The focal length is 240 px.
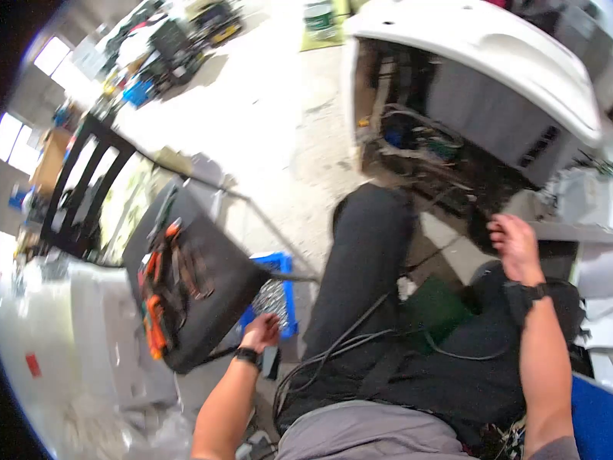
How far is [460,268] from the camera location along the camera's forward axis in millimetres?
701

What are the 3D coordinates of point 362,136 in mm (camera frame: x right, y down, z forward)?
(190, -340, 788)

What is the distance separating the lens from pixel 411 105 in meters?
0.452

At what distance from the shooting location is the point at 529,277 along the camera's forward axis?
9.19 inches

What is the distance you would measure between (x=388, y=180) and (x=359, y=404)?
2.380 ft

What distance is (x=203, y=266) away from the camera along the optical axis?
1.564ft

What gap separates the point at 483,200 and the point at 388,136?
0.367m

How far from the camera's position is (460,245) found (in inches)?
29.03

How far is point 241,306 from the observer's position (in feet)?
1.535

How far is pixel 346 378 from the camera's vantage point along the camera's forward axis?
1.005ft

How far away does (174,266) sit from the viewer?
50.1 centimetres

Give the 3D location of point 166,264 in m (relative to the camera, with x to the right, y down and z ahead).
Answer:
(-0.349, 0.077, 0.506)

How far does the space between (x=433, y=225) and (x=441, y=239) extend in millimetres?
63

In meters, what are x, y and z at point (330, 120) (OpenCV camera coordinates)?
(0.094, -0.495, 0.989)

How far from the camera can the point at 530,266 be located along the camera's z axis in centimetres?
23.6
